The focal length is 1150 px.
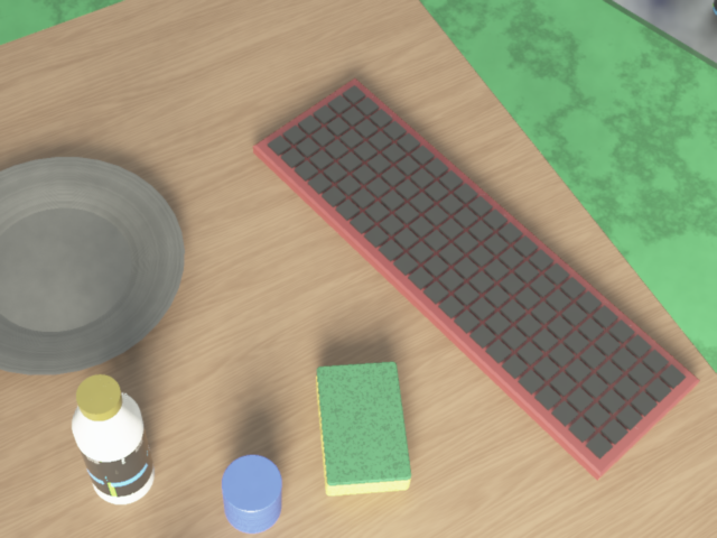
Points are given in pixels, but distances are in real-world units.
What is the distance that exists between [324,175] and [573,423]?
0.319 m

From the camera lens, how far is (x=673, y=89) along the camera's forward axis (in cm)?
230.2

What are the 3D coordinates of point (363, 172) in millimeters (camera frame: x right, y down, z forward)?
(5, -90, 1065)

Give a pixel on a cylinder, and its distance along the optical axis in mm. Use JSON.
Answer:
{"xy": [252, 493], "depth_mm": 864}

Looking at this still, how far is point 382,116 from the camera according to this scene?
1.101m

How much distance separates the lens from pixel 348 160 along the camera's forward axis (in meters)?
1.071

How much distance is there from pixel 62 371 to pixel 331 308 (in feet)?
0.764

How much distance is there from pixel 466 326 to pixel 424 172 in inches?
6.49

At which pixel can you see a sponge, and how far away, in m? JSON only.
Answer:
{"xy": [362, 428], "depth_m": 0.922}

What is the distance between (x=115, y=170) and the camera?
41.31 inches

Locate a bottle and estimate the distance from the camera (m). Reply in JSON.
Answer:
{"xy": [112, 441], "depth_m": 0.811}

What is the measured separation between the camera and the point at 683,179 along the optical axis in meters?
2.185

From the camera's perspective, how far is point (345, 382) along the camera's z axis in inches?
37.08

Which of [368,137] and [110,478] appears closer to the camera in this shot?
[110,478]

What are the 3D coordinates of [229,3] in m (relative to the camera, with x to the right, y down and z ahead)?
(-0.133, -0.273, 1.186)

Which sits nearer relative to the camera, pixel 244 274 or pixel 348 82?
pixel 244 274

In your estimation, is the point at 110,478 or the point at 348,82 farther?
the point at 348,82

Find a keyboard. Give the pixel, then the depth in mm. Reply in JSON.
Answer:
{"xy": [478, 276], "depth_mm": 1014}

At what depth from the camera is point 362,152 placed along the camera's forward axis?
107.6 centimetres

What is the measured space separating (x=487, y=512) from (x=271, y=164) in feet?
1.233

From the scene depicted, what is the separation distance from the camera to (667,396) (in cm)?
96.7
